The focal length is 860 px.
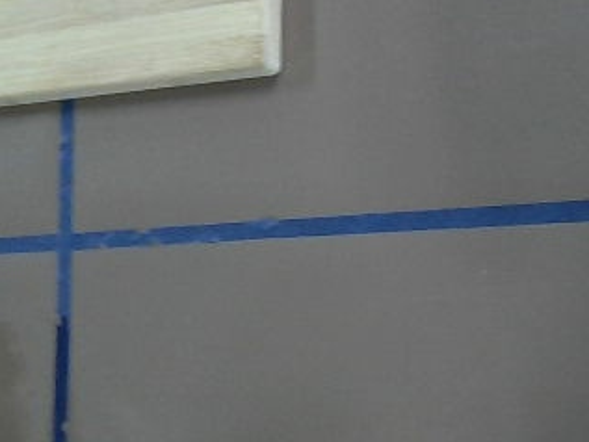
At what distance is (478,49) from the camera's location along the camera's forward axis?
1.333 ft

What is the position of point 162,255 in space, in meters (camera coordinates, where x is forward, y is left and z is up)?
(0.480, 0.070, -0.019)

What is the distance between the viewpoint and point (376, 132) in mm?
427

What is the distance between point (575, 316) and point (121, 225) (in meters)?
0.256

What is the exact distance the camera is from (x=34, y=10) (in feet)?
1.718

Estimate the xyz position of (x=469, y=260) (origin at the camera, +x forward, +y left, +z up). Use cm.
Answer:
(39.5, -8.1, -1.9)

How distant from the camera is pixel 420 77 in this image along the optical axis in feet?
1.375

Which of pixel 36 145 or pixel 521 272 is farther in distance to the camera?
pixel 36 145

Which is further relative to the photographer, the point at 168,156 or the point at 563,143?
the point at 168,156

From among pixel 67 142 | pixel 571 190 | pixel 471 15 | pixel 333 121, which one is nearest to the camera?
pixel 571 190

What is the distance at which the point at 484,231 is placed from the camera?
394mm

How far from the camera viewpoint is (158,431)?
0.467 meters

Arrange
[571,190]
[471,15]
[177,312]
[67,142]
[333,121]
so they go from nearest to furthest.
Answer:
1. [571,190]
2. [471,15]
3. [333,121]
4. [177,312]
5. [67,142]

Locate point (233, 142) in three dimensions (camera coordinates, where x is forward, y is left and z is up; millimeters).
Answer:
(467, 32, 42)

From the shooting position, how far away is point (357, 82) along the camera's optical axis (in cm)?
43.5

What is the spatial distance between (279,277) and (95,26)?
180 mm

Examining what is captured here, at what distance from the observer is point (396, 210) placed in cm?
41.7

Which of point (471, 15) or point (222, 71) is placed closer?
point (471, 15)

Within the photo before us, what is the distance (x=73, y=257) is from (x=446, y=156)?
0.227 metres

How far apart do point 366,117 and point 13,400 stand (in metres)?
0.263

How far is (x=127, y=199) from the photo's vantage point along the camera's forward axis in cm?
49.6

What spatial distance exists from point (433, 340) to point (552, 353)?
57mm

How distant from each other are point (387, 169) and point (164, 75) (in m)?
0.137
